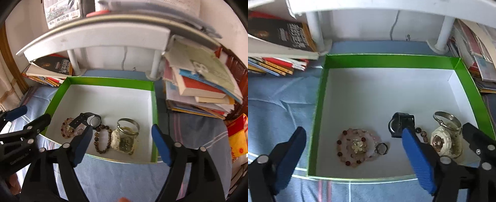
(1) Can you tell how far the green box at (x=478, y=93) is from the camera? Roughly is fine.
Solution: 0.24 metres.
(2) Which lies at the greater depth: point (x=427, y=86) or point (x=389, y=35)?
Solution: Point (x=389, y=35).
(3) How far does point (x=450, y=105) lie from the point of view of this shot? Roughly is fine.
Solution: 0.31 metres.
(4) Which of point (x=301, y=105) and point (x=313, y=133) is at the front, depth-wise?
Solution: Point (x=313, y=133).
